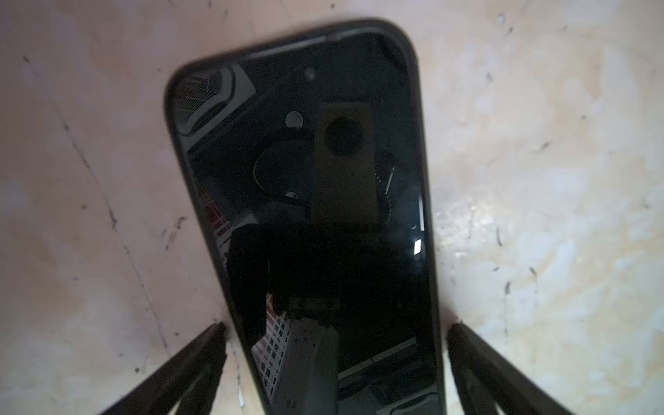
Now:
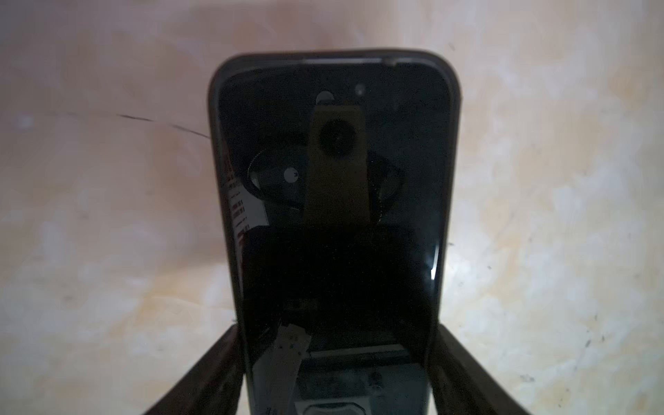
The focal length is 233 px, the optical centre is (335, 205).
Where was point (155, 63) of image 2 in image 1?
out of view
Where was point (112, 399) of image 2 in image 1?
out of view
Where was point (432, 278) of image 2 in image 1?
moved
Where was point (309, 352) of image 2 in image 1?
moved
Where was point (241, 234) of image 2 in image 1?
moved
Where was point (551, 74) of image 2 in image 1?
out of view
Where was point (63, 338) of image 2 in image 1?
out of view
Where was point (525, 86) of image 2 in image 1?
out of view
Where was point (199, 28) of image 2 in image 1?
out of view
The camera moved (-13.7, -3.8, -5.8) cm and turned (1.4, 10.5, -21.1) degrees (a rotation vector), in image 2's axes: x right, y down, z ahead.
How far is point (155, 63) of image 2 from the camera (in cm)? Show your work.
In image 1: out of view, so can't triangulate
Estimated depth ≈ 10.3 cm
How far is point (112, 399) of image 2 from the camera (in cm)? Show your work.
In image 1: out of view, so can't triangulate
Estimated depth ≈ 13.8 cm
